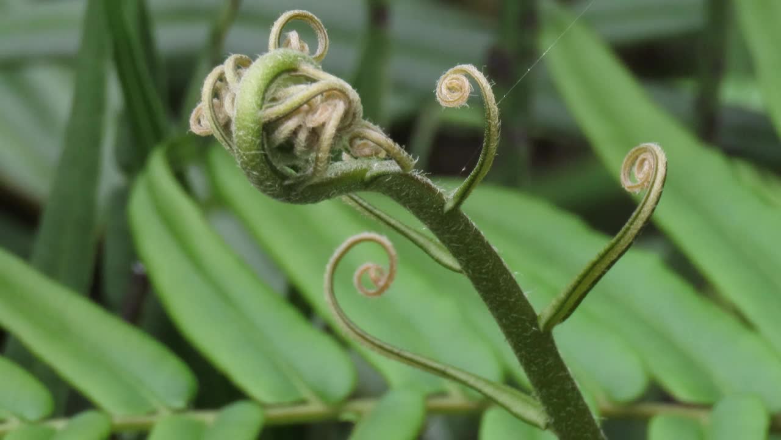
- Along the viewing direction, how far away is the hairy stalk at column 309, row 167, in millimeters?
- 190 mm
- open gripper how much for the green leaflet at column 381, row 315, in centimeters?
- 1.8 cm
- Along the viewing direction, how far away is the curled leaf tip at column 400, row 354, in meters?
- 0.219 m
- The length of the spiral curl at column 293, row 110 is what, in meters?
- 0.029 m
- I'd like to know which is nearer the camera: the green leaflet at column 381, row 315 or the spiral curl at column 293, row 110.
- the spiral curl
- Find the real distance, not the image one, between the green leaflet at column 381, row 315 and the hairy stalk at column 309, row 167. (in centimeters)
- 11.2 cm
